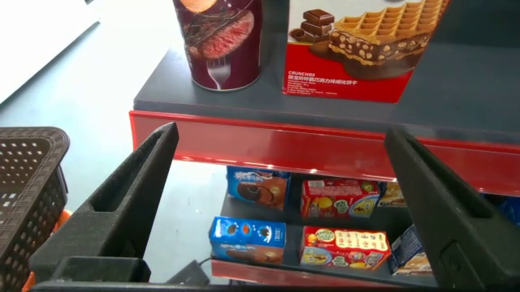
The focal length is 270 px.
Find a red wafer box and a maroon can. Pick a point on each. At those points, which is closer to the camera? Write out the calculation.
Red wafer box: pixel (338, 247), depth ≈ 45.9 cm
Maroon can: pixel (221, 23), depth ≈ 19.3 cm
Compare the depths: 19.3 < 45.9
Answer: maroon can
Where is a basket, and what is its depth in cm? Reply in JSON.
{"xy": [33, 146], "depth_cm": 28.3}
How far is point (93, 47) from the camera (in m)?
1.824
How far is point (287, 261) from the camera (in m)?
0.508
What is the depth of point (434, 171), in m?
0.098
